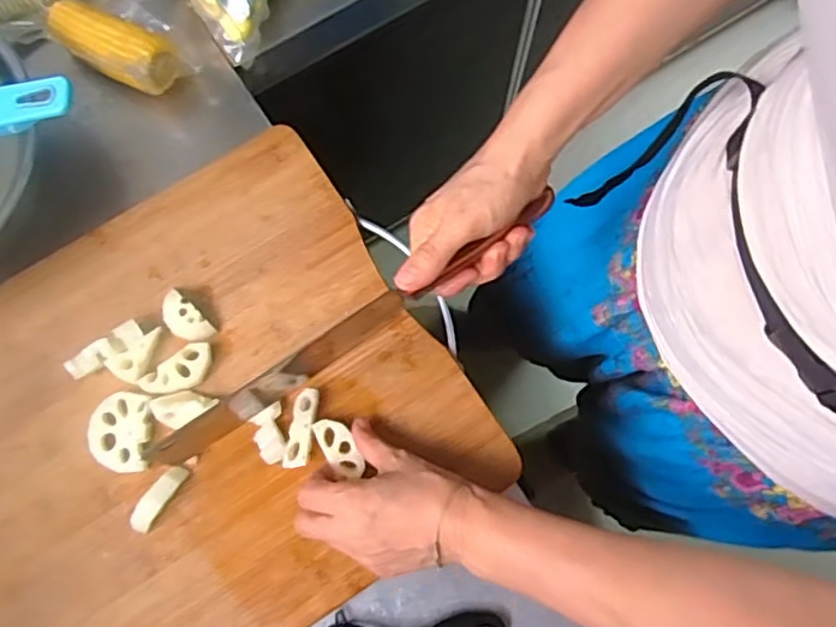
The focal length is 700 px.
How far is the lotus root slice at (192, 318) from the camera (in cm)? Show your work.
Endpoints: (165, 294), (210, 339)
True size ≈ 4.9 cm
Size in the image = √((210 − 165)² + (339 − 294)²) = 64 px
Distance = focal length × true size ÷ size in the image = 700 × 4.9 ÷ 64 = 53.6 cm
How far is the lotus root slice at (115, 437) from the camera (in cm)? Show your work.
Endpoints: (121, 391), (121, 473)
True size ≈ 6.0 cm
Size in the image = 473 − 391 = 82 px
Distance = focal length × true size ÷ size in the image = 700 × 6.0 ÷ 82 = 51.2 cm
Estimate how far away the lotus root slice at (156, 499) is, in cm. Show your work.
Endpoints: (184, 464), (135, 531)
True size ≈ 5.9 cm
Size in the image = √((184 − 135)² + (531 − 464)²) = 83 px
Distance = focal length × true size ÷ size in the image = 700 × 5.9 ÷ 83 = 49.8 cm
